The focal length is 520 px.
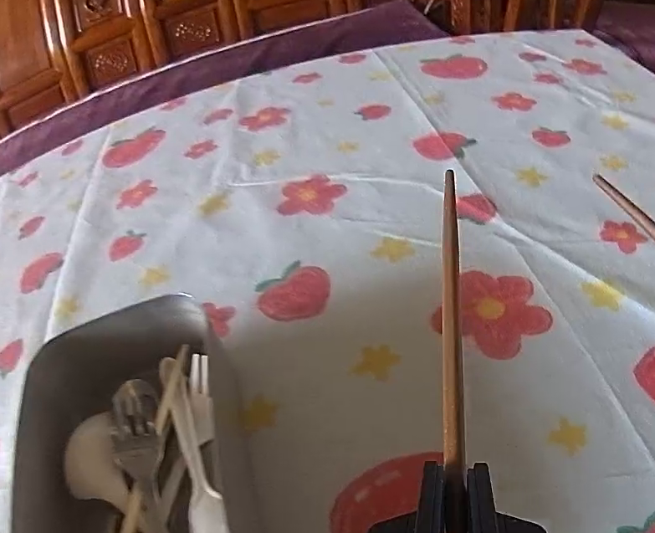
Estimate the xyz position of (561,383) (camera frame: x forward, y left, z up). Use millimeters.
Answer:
(249, -124, -61)

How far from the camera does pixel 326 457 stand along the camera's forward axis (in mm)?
247

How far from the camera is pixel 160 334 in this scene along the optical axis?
290 mm

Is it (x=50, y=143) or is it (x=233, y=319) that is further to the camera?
(x=50, y=143)

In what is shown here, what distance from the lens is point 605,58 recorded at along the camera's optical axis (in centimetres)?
56.9

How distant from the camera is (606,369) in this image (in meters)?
0.249

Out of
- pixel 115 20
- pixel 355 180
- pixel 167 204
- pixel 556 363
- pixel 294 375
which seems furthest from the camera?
pixel 115 20

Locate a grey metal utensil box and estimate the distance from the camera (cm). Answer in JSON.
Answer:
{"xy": [39, 502], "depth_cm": 22.2}

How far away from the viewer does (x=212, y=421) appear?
0.212m

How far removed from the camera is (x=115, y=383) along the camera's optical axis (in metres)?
0.305

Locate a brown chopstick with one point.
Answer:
(453,318)

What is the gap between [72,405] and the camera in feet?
0.956

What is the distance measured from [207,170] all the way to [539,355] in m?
0.348

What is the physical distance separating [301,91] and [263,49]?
1.861ft

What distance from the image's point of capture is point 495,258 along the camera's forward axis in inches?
12.83

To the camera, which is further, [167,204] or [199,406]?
[167,204]

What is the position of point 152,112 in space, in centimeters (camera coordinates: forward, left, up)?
(63.2, 23.6, 20.4)

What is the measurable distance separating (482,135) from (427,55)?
22.2cm

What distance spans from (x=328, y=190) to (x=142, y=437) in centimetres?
24.3
